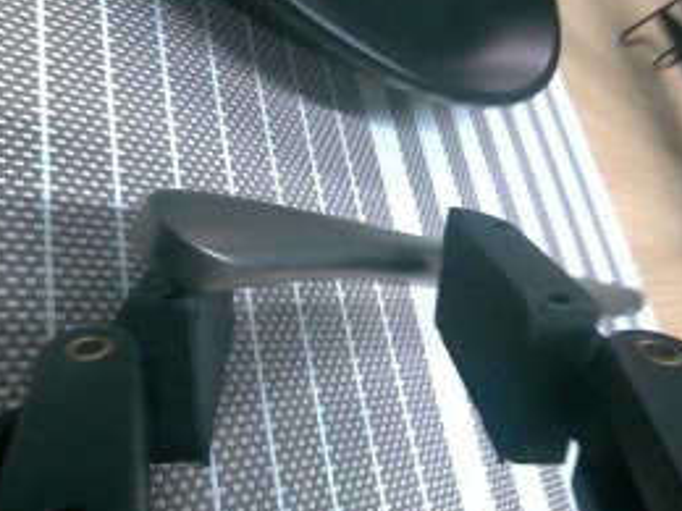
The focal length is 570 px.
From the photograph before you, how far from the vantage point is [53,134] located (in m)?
0.10

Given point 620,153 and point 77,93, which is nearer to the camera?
point 77,93

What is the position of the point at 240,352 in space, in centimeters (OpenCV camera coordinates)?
(-1.9, 1.8, 10.7)

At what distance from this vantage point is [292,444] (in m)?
0.11

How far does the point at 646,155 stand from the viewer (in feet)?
1.09

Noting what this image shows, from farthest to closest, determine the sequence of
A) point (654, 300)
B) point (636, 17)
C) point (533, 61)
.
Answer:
point (636, 17), point (654, 300), point (533, 61)

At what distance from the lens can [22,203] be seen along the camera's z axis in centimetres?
8.8

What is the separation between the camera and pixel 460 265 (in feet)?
0.30

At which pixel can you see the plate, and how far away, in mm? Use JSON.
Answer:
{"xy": [413, 1], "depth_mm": 185}

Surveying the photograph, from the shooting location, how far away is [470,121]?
204 millimetres

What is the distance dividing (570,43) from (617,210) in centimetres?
10.6

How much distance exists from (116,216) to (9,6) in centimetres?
4.4

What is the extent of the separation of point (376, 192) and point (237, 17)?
0.06 metres

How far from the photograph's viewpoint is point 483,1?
210 mm

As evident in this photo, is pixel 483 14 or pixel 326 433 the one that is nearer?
pixel 326 433

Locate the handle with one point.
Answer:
(281, 242)

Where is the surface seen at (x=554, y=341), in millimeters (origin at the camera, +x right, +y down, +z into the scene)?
(26, 11, 74)

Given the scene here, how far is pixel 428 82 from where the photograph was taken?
13.6 centimetres

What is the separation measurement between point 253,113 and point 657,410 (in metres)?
0.10
